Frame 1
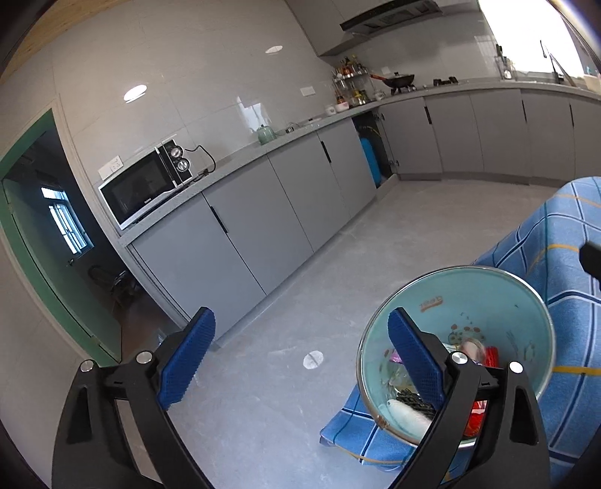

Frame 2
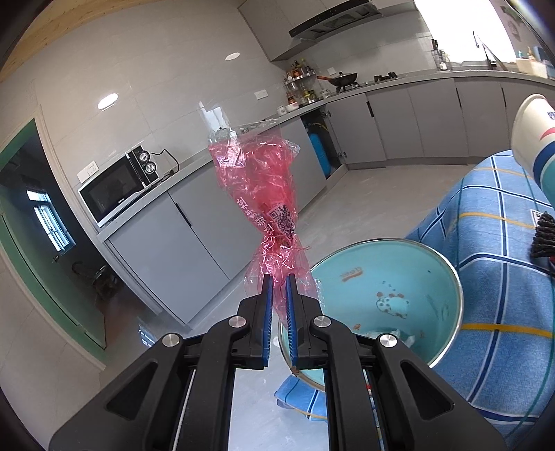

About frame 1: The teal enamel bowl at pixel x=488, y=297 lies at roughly 0.23 metres from the camera.
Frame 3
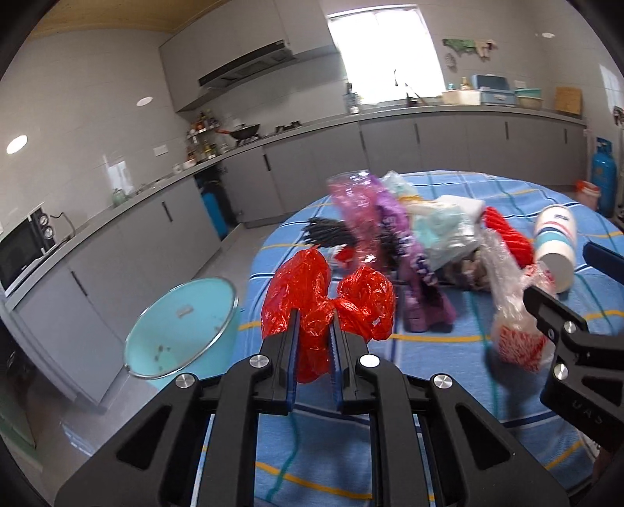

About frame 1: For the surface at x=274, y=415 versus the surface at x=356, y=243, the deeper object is the surface at x=356, y=243.
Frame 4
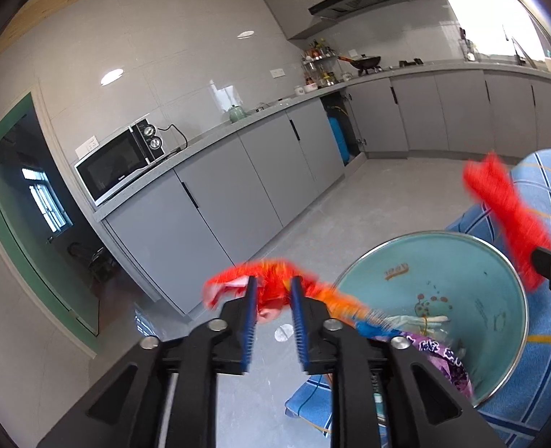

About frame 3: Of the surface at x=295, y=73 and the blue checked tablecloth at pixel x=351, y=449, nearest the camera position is the blue checked tablecloth at pixel x=351, y=449.
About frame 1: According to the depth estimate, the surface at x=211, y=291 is 1.05 metres from the camera.
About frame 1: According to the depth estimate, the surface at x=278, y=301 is 1.29 metres from the camera.
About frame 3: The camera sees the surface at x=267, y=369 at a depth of 0.07 metres.
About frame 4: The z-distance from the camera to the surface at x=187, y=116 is 1.42 metres.
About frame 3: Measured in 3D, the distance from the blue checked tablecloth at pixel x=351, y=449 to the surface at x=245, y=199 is 2.22 metres.
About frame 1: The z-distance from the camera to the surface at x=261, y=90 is 1.57 metres.
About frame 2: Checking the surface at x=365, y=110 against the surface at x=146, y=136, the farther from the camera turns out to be the surface at x=365, y=110.
